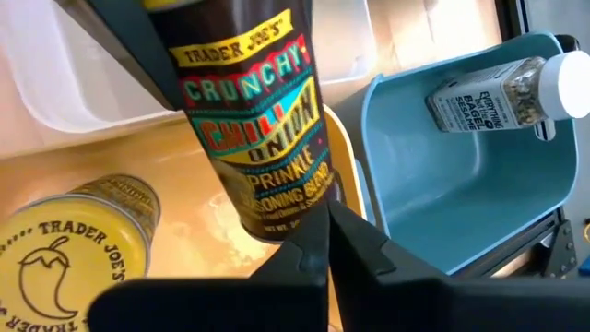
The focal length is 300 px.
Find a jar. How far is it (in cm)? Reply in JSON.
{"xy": [517, 93], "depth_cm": 21.6}
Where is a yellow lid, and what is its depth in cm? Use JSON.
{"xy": [72, 244], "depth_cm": 9.7}
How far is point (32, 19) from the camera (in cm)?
17.8
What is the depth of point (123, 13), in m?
0.07
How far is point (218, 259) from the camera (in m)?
0.23
